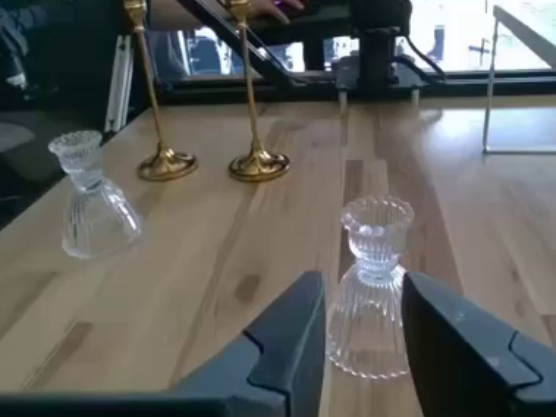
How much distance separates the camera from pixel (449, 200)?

43.5 cm.

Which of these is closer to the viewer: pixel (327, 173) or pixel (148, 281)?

Pixel (148, 281).

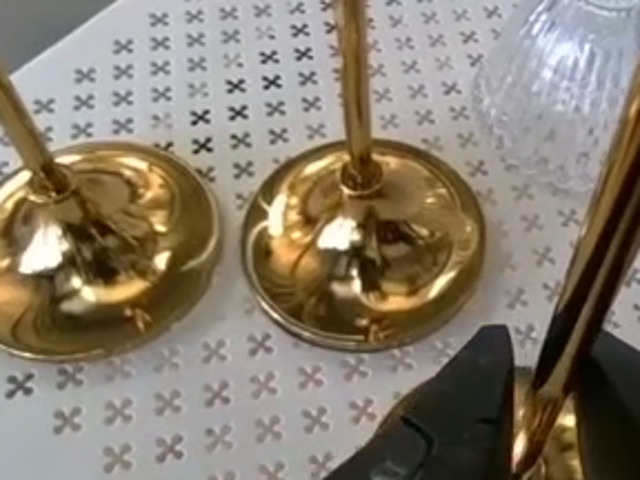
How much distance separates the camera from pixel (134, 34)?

25.3 cm.

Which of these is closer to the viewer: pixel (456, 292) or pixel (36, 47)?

Pixel (456, 292).

